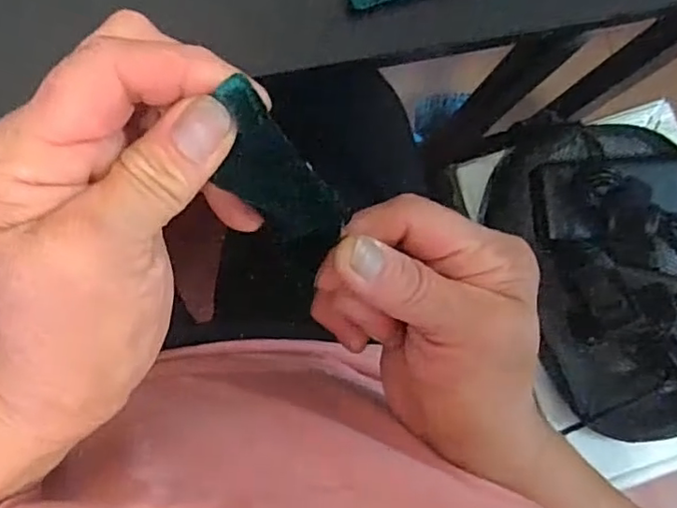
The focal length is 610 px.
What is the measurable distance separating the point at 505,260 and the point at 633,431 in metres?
0.396

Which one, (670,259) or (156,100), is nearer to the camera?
(156,100)

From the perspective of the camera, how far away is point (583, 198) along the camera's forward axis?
22.31 inches

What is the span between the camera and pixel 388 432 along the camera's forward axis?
0.273m

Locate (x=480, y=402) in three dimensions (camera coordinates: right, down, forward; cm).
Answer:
(5.3, 5.7, 24.2)

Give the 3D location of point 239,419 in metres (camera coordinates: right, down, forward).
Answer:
(-0.046, 0.076, 0.275)

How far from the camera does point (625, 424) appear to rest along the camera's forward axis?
0.559 meters

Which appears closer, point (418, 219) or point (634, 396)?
point (418, 219)

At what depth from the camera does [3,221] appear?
151mm

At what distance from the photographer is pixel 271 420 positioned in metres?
0.276

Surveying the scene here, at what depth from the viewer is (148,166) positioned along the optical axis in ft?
0.557

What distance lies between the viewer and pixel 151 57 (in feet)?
0.536

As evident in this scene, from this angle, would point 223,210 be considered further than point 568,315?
No

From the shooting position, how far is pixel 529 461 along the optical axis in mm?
260

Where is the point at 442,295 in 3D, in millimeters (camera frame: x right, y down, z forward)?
(38, 15, 234)

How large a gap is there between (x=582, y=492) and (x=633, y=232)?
1.037 feet

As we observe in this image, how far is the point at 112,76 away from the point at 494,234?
15.9 cm

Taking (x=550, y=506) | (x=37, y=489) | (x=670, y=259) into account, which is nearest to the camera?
(x=37, y=489)

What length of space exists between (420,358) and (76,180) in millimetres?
148

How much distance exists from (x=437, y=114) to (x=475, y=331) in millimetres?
680

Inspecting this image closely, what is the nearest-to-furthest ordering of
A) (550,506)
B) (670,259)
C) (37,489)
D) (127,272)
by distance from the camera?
(127,272)
(37,489)
(550,506)
(670,259)

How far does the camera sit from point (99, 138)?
0.164m

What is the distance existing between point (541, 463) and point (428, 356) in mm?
72
